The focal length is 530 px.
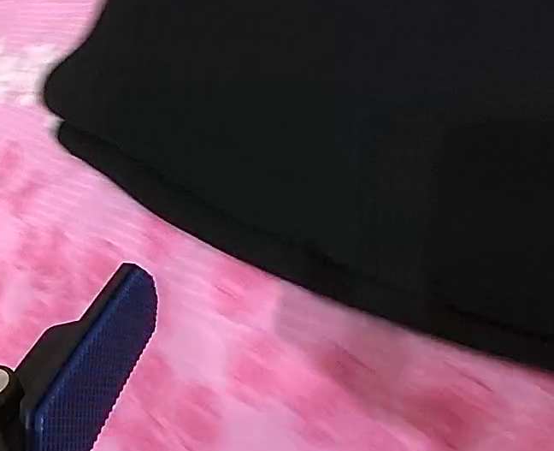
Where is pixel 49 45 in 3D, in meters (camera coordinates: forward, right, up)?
(0.413, -0.205, 0.145)

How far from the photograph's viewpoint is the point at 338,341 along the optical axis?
215mm

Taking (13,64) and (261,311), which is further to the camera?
(13,64)

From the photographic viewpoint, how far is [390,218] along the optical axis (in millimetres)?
206

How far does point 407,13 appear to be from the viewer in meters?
0.218

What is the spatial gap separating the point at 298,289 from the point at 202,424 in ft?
0.266

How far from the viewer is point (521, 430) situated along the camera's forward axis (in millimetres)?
169

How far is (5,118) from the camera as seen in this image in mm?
415

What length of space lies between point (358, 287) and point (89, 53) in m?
0.228

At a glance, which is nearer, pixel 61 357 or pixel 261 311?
pixel 61 357

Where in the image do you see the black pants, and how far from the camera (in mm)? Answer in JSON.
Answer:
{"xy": [534, 95], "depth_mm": 184}

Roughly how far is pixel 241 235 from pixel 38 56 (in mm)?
298

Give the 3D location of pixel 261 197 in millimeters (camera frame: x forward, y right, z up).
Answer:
(235, -7, 12)

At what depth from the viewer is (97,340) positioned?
9.4 centimetres

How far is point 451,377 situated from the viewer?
18.8cm

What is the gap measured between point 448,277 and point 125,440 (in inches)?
7.24

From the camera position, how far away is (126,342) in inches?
4.22
